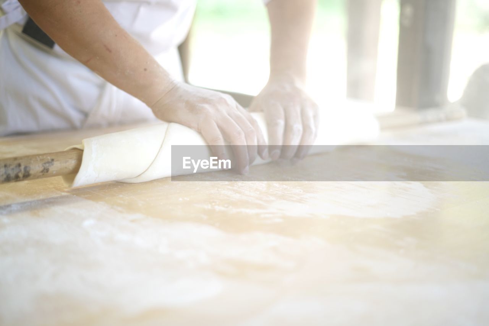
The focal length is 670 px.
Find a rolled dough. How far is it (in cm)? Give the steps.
Pixel: (161, 137)
Endpoints: (63, 178), (376, 120)
Span in the image = √((376 − 63)² + (178 − 120)²) = 318 px
True span ≈ 50.0 cm
Depth = focal length × true span ÷ span in the image = 670 × 50.0 ÷ 318 = 105.3 cm
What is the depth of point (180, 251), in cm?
83.0
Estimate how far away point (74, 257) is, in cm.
81.5
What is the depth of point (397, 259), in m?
0.820
